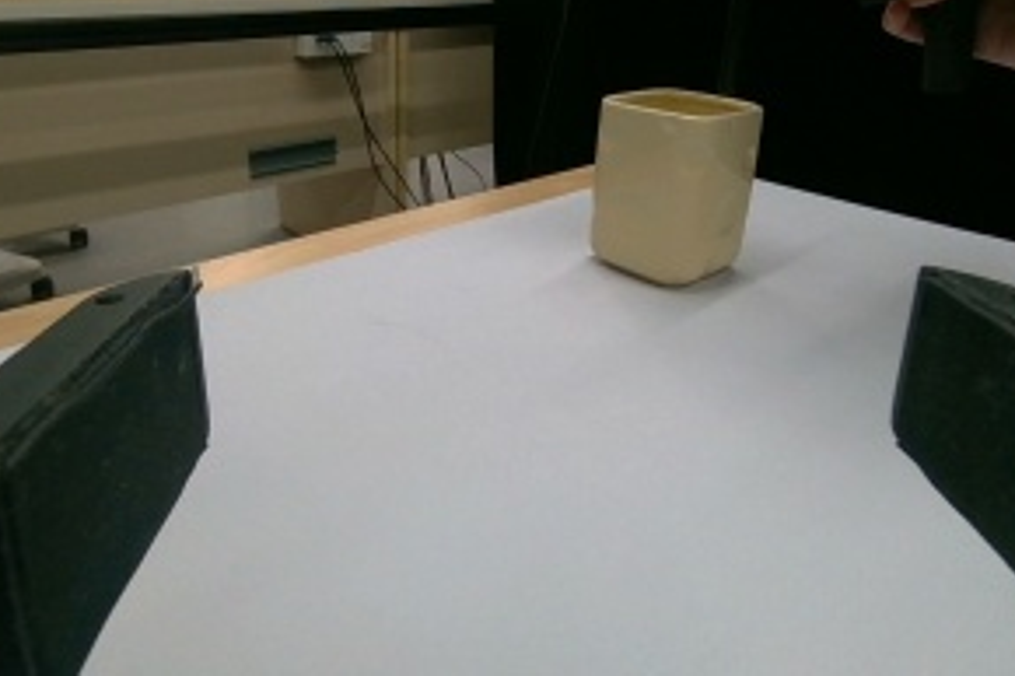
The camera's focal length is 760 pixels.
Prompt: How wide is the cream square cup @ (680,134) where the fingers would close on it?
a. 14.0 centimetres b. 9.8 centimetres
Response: b.

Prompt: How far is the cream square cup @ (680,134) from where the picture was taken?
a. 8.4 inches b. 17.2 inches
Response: b.

